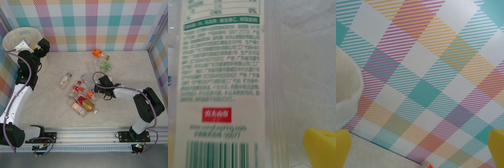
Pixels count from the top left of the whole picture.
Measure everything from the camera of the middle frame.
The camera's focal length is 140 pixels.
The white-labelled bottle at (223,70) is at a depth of 2 inches.
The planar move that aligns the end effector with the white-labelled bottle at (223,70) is 0 inches to the left and 2 inches up.
